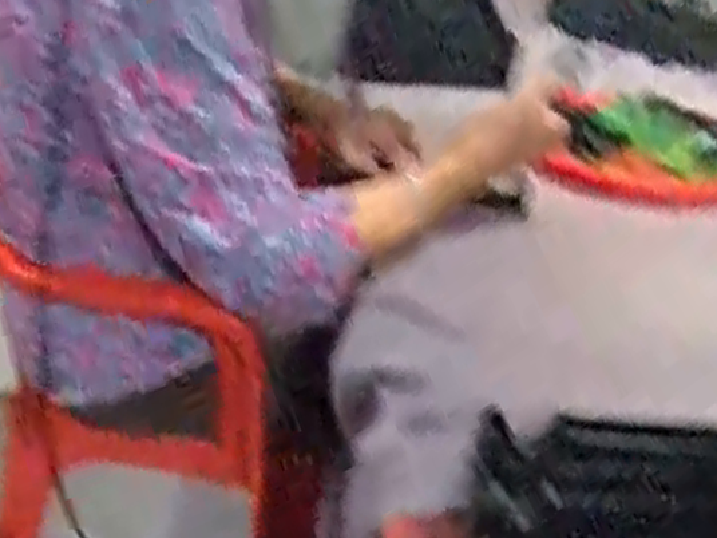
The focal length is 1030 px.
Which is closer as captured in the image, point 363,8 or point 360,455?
point 360,455

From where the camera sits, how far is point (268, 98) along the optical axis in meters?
0.91

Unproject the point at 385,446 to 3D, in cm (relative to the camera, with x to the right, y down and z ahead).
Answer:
(1.8, 12.0, 69.9)

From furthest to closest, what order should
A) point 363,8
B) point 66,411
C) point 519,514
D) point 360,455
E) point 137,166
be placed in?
point 363,8
point 66,411
point 137,166
point 360,455
point 519,514

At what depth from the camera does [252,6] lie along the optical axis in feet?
2.80

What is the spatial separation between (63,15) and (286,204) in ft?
0.83

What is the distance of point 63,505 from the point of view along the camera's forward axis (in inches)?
44.11

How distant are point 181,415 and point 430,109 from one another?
0.53m

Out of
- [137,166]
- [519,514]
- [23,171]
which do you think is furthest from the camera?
[23,171]

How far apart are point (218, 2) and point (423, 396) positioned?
361mm

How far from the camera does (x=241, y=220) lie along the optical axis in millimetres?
786

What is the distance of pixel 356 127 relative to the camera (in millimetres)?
1009

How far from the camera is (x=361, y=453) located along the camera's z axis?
27.43 inches

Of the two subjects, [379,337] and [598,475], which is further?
[379,337]

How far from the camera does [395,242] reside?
906 millimetres

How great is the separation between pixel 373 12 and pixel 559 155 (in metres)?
1.03

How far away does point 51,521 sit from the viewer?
3.714 feet

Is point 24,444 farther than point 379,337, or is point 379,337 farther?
point 24,444

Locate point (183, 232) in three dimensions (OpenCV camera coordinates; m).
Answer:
(-0.138, -0.029, 0.810)

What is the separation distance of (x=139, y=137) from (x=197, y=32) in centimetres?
13.4

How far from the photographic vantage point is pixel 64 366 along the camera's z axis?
0.96 m

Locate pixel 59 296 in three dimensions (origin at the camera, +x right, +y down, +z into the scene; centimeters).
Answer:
(-25.8, 2.4, 87.8)

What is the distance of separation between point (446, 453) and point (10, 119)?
1.423ft
